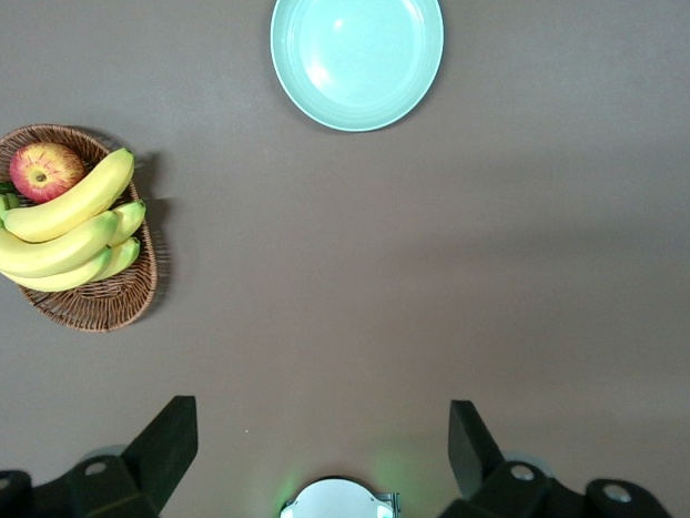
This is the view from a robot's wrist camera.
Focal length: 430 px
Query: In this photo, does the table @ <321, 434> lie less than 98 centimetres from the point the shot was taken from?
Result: yes
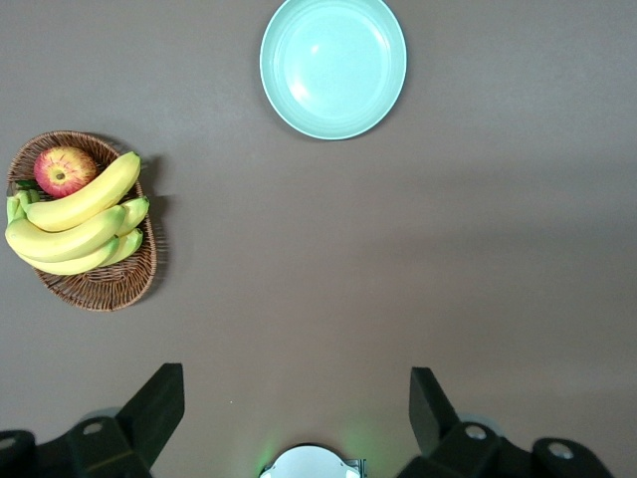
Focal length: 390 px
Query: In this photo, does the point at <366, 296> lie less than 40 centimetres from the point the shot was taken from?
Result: no
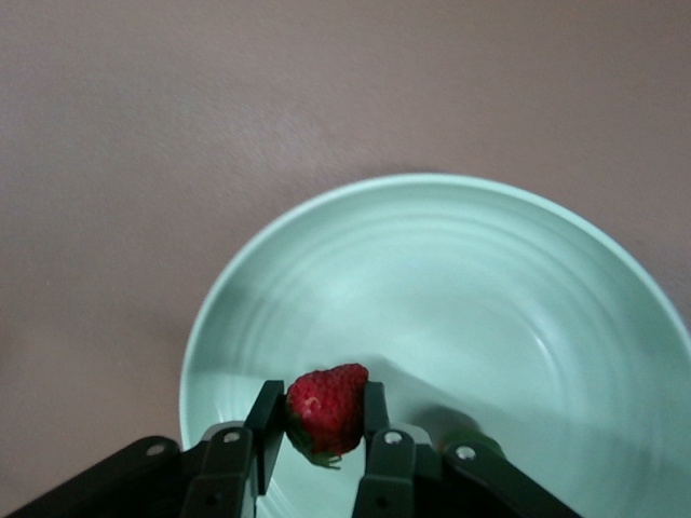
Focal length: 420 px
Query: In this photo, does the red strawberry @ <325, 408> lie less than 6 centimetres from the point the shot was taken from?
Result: no
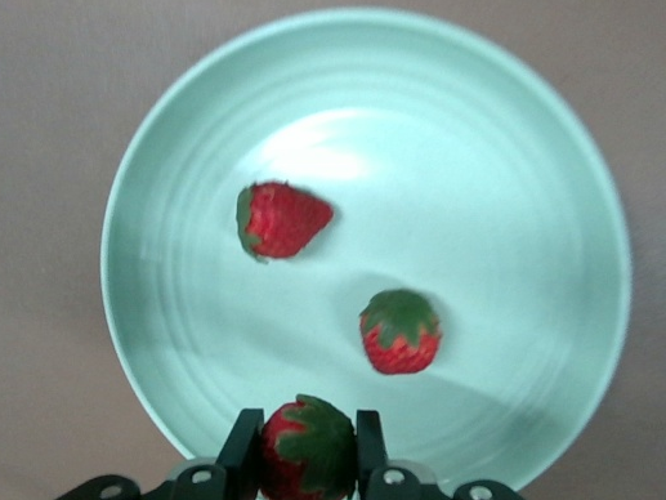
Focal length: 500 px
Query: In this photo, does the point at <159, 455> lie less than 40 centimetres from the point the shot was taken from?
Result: yes
